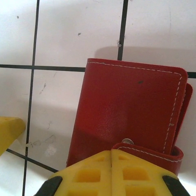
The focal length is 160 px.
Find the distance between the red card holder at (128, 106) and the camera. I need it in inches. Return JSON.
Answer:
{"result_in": 3.9}
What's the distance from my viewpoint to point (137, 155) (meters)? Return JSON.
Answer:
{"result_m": 0.091}
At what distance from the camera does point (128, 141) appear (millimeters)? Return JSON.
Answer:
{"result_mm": 99}
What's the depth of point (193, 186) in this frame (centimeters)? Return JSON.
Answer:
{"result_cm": 9.9}
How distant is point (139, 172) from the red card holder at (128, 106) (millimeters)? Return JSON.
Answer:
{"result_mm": 41}
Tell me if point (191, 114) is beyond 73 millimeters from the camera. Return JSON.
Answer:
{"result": true}
